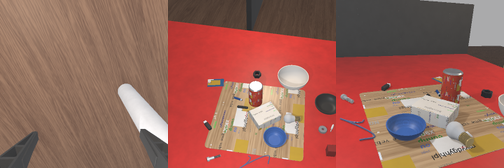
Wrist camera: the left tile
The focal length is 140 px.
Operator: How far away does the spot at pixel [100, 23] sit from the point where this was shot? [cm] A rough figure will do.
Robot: About 66 cm
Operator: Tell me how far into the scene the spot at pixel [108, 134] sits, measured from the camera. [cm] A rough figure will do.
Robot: About 88 cm
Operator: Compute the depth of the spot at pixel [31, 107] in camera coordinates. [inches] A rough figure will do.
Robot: About 32 in
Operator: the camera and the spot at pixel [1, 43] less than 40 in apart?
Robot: Yes
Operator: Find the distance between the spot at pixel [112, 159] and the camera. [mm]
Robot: About 941 mm
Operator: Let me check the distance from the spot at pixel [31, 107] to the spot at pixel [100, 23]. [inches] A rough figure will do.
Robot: About 24 in
